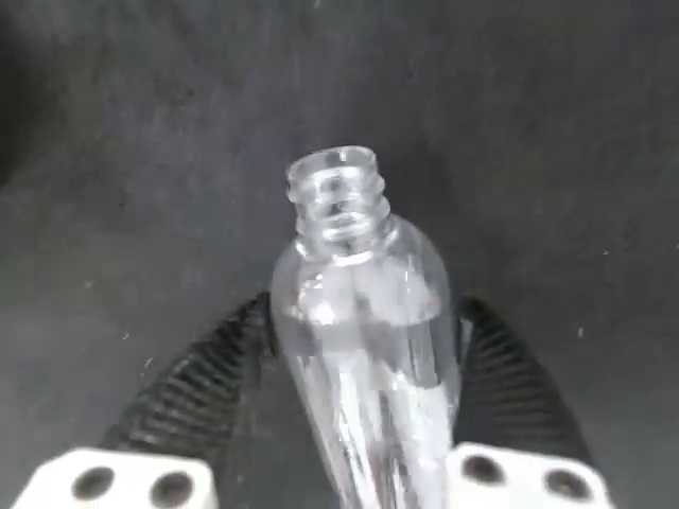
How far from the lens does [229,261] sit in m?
0.14

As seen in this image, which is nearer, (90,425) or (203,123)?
(203,123)

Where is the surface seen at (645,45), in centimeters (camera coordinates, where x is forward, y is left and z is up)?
(9.9, -6.4, 4.2)

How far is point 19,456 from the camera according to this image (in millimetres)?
194

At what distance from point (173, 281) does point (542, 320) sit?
4.17 inches

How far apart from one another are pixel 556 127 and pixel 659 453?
0.12 meters

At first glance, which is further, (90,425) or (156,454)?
(90,425)

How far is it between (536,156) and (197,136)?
81 mm

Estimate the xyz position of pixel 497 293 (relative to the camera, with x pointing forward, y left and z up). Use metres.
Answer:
(0.132, -0.045, -0.013)

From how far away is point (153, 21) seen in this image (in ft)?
0.35

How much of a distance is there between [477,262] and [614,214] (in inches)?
1.34

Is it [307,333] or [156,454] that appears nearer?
[156,454]

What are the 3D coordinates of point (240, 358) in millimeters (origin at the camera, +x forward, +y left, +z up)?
(106, 20, -25)

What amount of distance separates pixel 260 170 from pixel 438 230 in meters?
0.05

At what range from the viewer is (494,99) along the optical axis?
0.352ft

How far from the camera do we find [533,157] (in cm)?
11.3

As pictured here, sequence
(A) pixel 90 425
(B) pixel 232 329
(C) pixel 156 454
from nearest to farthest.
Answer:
(C) pixel 156 454, (B) pixel 232 329, (A) pixel 90 425

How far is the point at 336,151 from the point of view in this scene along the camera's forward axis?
114 mm

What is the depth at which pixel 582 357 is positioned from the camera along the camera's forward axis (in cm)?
14.0

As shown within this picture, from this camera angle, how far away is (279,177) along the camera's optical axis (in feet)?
0.40

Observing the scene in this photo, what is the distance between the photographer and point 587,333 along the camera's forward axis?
136 millimetres

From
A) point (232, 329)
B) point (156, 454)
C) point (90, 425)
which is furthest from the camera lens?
point (90, 425)

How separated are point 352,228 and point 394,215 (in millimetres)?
14
